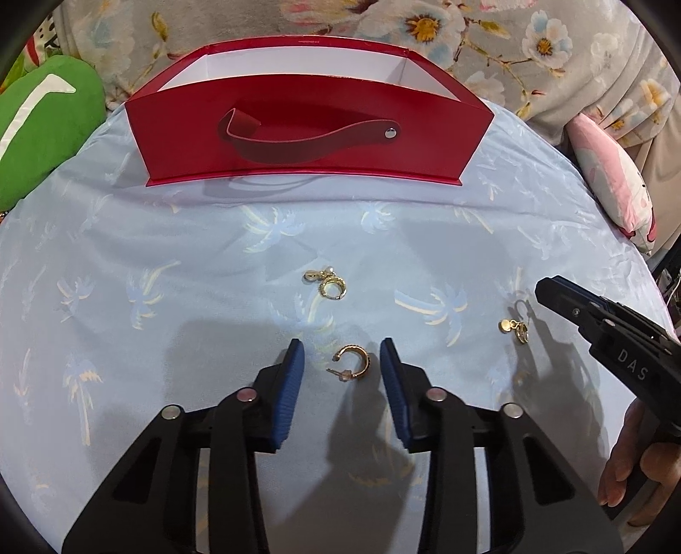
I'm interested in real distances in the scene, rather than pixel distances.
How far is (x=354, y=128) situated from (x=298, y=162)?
5.1 centimetres

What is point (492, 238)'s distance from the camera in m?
0.207

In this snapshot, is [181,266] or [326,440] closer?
[326,440]

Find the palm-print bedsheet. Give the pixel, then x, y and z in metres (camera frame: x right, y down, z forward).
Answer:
(170, 239), at (-0.119, -0.027, 0.156)

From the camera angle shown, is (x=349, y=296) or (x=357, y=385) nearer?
(x=357, y=385)

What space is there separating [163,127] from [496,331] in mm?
295

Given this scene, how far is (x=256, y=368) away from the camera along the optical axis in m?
0.119

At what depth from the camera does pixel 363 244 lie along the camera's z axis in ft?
0.579

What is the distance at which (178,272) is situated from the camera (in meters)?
0.143

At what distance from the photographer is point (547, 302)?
0.137 m

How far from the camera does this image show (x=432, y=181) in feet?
0.797

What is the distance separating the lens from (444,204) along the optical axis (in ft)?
0.723

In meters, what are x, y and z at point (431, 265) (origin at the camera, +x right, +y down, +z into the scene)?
(0.063, -0.008, 0.175)

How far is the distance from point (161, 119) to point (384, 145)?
0.193 m

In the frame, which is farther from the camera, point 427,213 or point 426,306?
point 427,213

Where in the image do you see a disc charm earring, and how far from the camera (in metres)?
(517, 330), 0.152 metres

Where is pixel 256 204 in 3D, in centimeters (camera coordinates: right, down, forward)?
(-6.1, -5.3, 17.9)

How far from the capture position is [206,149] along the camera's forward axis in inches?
7.21

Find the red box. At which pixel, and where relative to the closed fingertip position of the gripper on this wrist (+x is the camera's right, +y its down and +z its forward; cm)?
(298, 141), offset (-2.8, -12.6, 2.9)

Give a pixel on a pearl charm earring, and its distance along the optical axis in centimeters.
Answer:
[326, 284], 15.4 centimeters

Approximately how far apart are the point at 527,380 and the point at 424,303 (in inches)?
3.63
